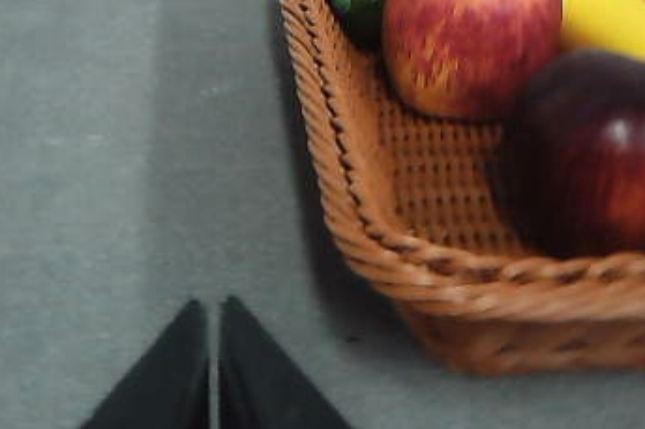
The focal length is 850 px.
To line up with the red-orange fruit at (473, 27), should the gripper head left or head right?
right
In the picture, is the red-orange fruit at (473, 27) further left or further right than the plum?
left
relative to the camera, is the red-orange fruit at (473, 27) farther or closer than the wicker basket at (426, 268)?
farther
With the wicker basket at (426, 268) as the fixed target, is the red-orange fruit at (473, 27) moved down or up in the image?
down
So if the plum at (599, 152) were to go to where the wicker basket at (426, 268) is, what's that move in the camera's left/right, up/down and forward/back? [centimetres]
left by 6.2 centimetres; down by 2.7 centimetres; back by 4.3 centimetres
